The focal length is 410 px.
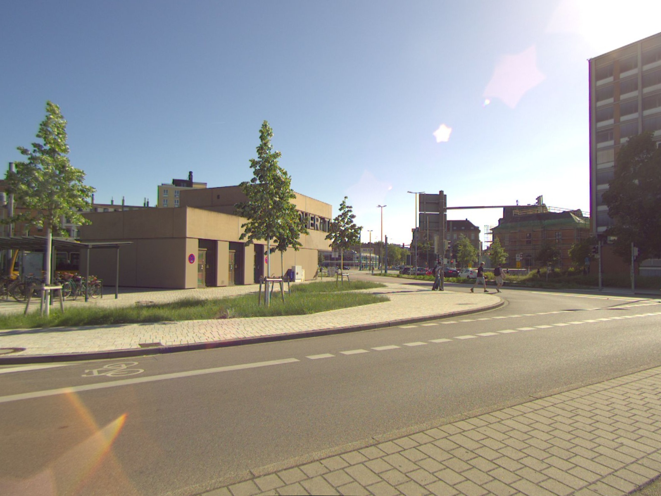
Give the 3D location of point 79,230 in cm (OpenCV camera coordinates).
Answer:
(-1650, -112, 2616)

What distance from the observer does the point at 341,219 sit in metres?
27.0

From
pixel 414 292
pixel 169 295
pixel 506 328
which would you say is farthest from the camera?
pixel 414 292

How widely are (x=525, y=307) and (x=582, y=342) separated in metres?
6.47

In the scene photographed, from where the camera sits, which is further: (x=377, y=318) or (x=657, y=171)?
(x=657, y=171)

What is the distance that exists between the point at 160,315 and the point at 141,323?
4.21 feet

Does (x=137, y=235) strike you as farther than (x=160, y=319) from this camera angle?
Yes

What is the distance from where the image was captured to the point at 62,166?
1074 cm

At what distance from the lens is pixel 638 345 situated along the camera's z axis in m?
7.26

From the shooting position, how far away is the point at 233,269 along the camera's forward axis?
27814 mm

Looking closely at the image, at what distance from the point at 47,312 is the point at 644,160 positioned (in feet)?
176

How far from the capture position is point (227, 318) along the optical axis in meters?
10.3

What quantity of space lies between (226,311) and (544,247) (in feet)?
172

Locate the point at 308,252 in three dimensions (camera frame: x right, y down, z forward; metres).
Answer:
(-2.11, 0.39, 38.32)

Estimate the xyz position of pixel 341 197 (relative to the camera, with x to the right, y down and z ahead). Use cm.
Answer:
(70, -316, 2677)

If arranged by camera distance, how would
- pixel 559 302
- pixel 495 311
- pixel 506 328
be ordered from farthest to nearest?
pixel 559 302 → pixel 495 311 → pixel 506 328

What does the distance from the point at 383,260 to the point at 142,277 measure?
56.7 metres

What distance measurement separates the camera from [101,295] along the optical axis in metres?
18.1

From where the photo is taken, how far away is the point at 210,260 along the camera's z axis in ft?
83.1

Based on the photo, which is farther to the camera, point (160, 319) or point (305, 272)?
point (305, 272)

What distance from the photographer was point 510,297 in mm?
18220

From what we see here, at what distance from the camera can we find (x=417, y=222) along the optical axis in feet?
87.6

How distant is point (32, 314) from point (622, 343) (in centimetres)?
1329
